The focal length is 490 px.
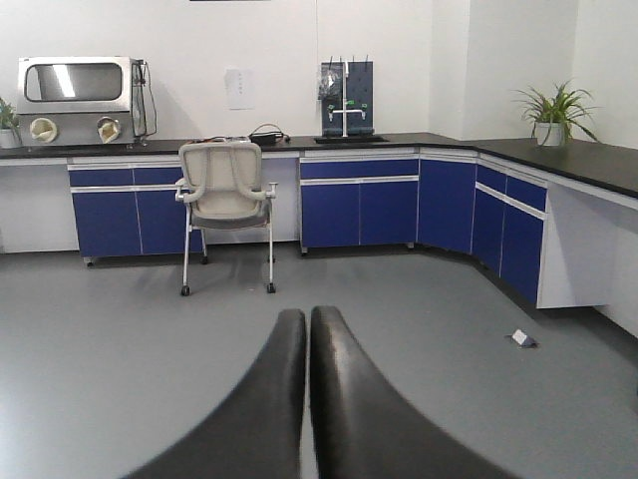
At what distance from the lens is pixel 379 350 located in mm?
2086

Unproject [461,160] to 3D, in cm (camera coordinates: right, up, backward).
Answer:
(90.8, 34.7, -293.4)

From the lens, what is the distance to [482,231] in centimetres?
284.8

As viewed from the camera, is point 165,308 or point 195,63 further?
point 195,63

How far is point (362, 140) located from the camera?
3338 millimetres

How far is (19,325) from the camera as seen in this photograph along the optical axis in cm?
242.7

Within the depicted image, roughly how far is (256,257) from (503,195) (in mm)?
1592

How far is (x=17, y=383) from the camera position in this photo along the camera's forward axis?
6.374 ft

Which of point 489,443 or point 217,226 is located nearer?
point 489,443

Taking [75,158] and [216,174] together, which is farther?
[75,158]

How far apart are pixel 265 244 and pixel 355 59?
4.933 feet

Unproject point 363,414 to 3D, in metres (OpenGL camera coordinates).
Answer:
(0.008, -0.029, -0.073)

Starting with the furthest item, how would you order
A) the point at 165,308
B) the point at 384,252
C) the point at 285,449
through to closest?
the point at 384,252 → the point at 165,308 → the point at 285,449

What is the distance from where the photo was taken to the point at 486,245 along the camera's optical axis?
2799mm

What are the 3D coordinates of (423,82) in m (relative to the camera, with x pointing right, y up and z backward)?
(0.862, 1.020, -3.702)

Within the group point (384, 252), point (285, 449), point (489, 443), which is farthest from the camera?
point (384, 252)

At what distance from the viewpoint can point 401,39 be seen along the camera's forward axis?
3590mm

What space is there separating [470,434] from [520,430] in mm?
166

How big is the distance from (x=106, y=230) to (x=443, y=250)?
2.198 m

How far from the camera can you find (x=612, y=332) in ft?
7.160

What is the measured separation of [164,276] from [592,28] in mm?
2861

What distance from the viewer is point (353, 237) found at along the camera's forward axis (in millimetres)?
3259

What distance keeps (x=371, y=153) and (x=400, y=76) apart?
2.983 ft
